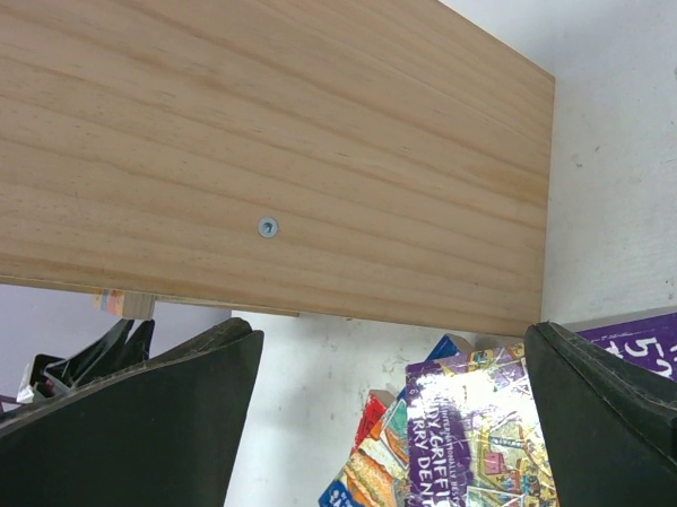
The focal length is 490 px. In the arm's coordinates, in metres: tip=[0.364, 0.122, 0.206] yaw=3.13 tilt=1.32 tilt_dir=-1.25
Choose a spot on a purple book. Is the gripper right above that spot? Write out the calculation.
Purple book: pixel (665, 342)
Where the gripper would land: (664, 360)
Offset right in the image ≈ 0.002 m
Offset up in the image ≈ 0.009 m
Image right, in the arm's axes = (cos(yaw), sin(yaw)) = (cos(3.13), sin(3.13)) = (-1.000, 0.012)
Image up, in the arm's axes = (-sin(yaw), cos(yaw)) = (-0.012, -1.000)
Move = offset right * image right + offset up * image up = 0.002 * (-1.000, 0.012) + 0.009 * (-0.012, -1.000) = (-0.002, -0.009) m
New position = tip + move = (0.364, 0.122) + (-0.002, -0.009) = (0.362, 0.113) m
Length of the move = sqrt((-0.002)^2 + (-0.009)^2) = 0.009 m
Lined up (within 0.02 m)? 0.009 < 0.02, so yes
